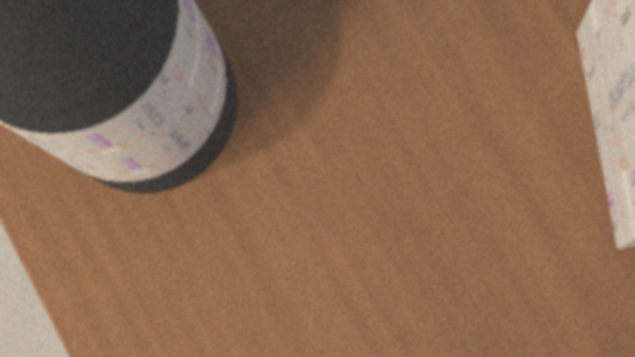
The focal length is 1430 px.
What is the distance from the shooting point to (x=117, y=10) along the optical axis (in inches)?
15.14

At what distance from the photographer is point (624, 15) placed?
18.50 inches

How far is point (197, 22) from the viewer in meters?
0.475

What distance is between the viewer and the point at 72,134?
0.434m
